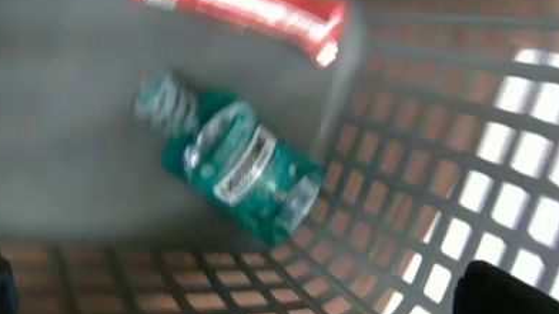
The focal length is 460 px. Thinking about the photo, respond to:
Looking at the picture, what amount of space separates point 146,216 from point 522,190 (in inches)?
9.83

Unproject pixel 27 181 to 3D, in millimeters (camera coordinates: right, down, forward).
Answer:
(-159, 16, 278)

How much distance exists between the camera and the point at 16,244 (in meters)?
0.282

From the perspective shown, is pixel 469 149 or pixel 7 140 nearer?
pixel 7 140

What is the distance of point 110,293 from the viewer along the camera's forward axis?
27.5 centimetres

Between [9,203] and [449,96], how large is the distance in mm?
308

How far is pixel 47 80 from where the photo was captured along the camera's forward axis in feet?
0.877

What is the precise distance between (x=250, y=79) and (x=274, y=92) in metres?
0.026

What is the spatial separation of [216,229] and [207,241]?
0.012 m

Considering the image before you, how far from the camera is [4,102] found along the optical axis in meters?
0.257

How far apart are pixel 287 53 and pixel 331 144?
0.091m

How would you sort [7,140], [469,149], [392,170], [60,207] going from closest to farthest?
[7,140] → [60,207] → [469,149] → [392,170]

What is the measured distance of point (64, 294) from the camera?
258 mm

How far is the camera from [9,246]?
27.8cm

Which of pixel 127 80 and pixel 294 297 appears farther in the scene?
pixel 294 297

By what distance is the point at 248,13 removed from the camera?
0.317 metres

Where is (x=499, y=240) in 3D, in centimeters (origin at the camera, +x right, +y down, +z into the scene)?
(13.6, 5.1, 30.7)

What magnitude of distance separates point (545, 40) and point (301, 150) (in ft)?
0.622

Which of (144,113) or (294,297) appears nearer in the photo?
(144,113)

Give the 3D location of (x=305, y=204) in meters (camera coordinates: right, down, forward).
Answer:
(0.020, 0.038, 0.382)

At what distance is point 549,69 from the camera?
0.304 m

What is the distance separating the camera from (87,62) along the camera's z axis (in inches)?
10.95

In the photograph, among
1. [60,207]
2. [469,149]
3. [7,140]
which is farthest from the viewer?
[469,149]
